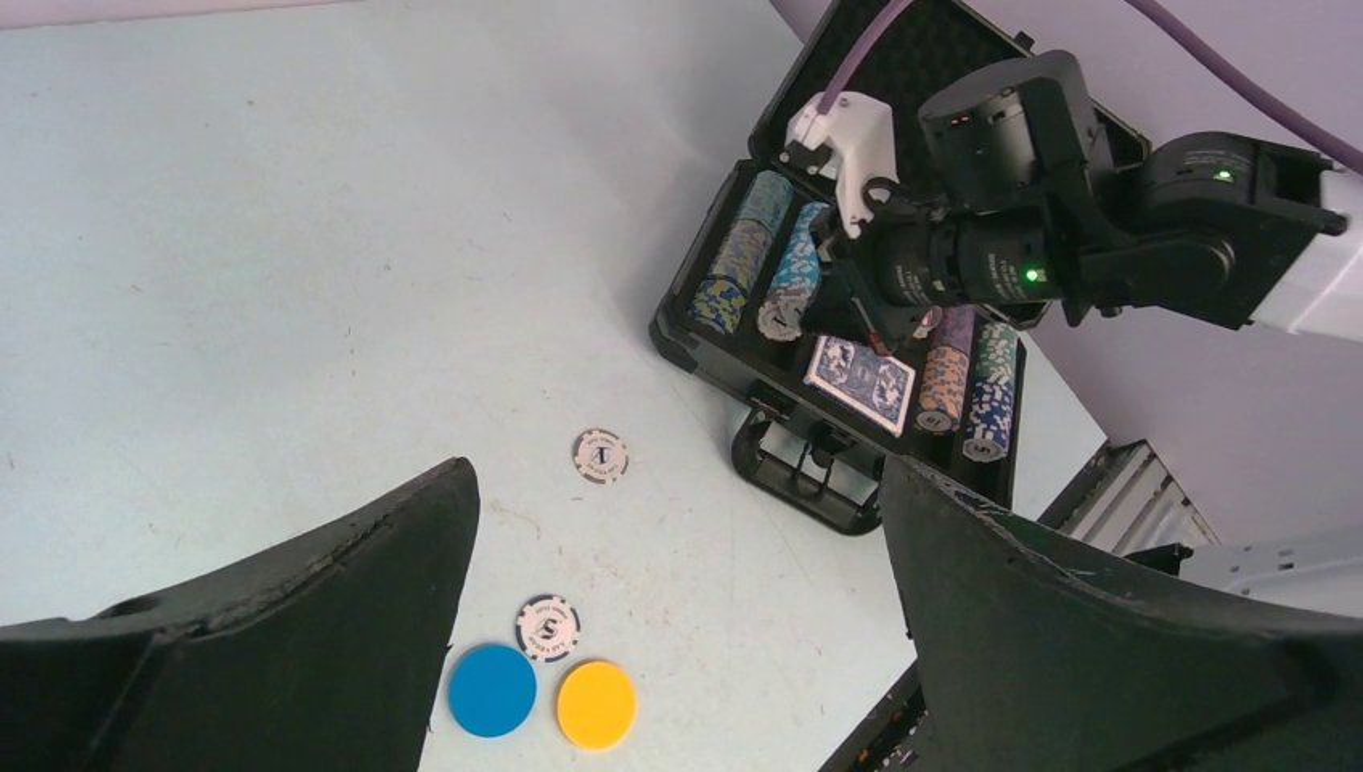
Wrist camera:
- dist the blue-backed card deck located at (859,377) to the poker chip located at (547,623): 29.8 cm
- the poker chip located at (547,623) camera distance: 43.1 cm
- the blue-backed card deck located at (859,377) range from camera: 55.1 cm
- the poker chip located at (547,623) width: 4.0 cm
